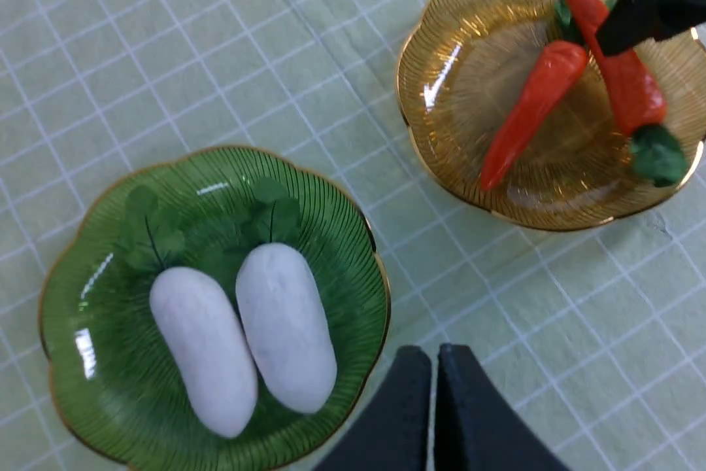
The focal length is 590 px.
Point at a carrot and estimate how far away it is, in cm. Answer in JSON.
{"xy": [556, 72], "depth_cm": 46.6}
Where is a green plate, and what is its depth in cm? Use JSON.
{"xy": [120, 401], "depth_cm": 42.0}
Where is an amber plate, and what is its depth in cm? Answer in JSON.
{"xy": [571, 188], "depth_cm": 47.2}
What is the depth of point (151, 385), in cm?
43.8
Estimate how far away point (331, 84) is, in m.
0.505
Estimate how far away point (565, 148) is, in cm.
48.9
